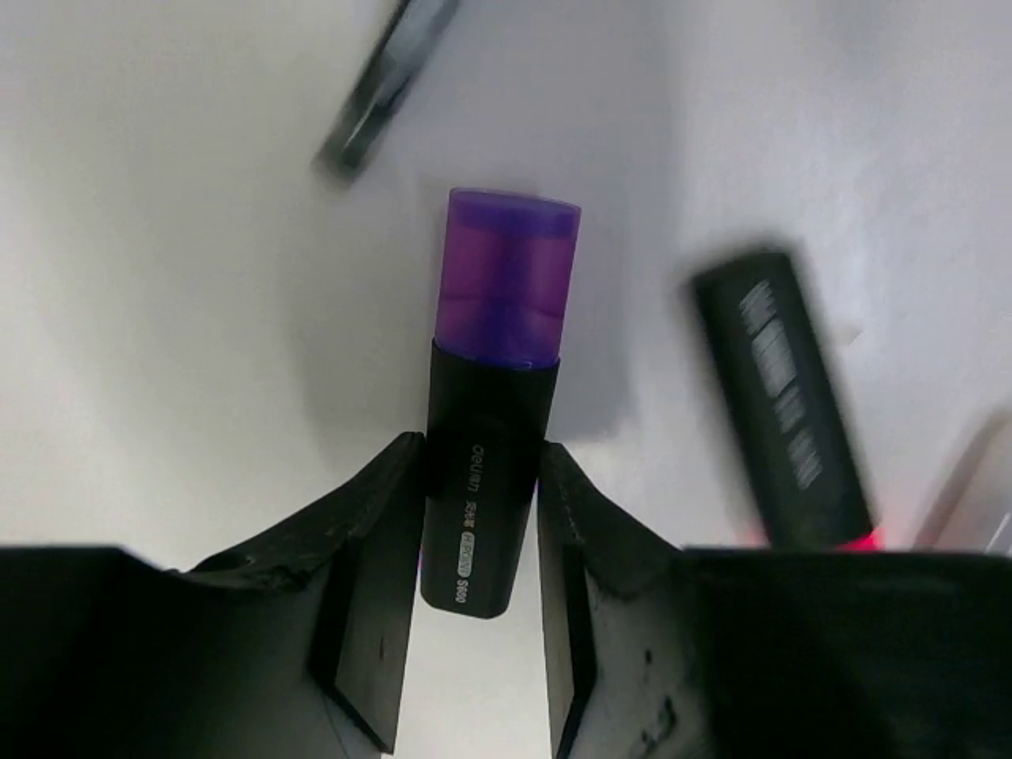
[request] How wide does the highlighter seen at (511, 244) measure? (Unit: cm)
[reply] Close to 2.6 cm.
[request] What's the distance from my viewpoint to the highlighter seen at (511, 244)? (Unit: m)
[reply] 0.116 m from the camera.
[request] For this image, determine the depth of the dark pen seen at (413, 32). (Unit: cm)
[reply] Estimated at 11.6 cm.
